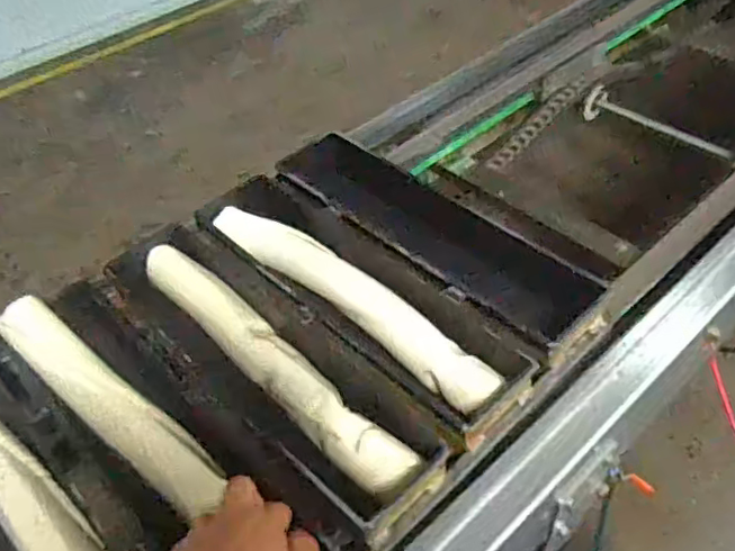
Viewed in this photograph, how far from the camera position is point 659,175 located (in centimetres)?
207.6

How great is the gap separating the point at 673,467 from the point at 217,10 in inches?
84.44

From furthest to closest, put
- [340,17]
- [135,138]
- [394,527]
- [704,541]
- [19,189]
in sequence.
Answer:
[340,17] → [135,138] → [19,189] → [704,541] → [394,527]

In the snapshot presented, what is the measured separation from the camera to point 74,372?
0.592 metres

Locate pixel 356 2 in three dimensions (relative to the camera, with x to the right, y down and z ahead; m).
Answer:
(-0.045, -1.082, 2.657)

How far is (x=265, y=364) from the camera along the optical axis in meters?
0.593

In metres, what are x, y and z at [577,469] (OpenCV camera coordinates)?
(0.190, 0.175, 0.604)

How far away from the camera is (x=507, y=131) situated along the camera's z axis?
1.053 m

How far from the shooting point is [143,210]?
2178 mm

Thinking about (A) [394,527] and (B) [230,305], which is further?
(B) [230,305]

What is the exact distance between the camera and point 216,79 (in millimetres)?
2606

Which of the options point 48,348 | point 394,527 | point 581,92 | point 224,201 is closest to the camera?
point 394,527

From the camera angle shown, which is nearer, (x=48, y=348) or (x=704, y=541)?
(x=48, y=348)

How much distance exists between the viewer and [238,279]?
0.673m

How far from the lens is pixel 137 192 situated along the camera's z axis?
228.9 centimetres

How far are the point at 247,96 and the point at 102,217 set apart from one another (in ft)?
2.722

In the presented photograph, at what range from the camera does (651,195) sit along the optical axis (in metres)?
2.092

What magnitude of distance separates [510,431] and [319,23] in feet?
7.734

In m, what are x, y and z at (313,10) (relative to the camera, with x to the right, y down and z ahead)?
(-0.209, -1.027, 2.597)

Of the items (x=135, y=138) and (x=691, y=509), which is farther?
(x=135, y=138)

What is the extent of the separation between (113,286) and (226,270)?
0.120 m

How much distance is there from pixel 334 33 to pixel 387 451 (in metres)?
2.397

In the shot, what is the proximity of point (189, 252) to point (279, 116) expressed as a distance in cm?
214.3
